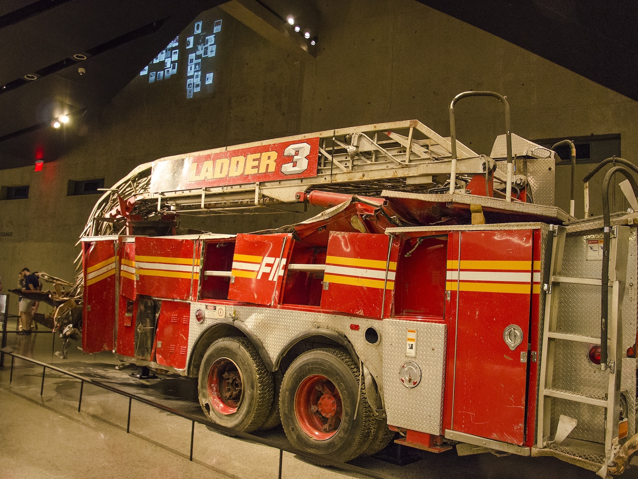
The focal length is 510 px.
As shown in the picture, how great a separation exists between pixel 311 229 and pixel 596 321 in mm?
3113

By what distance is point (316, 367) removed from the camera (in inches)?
212

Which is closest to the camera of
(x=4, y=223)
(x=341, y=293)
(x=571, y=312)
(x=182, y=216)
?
(x=571, y=312)

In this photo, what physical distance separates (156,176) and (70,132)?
462 inches

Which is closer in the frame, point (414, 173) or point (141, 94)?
point (414, 173)

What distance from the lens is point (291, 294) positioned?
6284mm

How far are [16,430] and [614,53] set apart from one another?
29.7ft

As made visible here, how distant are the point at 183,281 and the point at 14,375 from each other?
4313mm

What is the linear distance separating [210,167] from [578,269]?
529 centimetres

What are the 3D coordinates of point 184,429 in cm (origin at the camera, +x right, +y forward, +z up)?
(-167, 634, -235)

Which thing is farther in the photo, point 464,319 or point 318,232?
point 318,232

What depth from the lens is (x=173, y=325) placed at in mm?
7363

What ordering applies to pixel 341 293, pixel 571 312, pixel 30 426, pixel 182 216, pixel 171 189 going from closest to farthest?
pixel 571 312 < pixel 341 293 < pixel 30 426 < pixel 171 189 < pixel 182 216

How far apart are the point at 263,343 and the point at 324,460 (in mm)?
2252

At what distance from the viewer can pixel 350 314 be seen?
514 cm

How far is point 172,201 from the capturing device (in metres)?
8.27

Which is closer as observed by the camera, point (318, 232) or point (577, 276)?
point (577, 276)

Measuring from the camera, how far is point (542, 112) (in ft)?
32.4

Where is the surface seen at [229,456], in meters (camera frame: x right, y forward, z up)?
(-0.95, 5.42, -2.31)

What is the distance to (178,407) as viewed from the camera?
7.51 m

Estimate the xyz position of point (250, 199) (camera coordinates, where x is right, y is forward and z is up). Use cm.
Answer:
(-96, 718, 56)

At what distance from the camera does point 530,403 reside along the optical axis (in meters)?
4.00

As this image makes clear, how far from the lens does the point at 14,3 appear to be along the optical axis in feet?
33.0
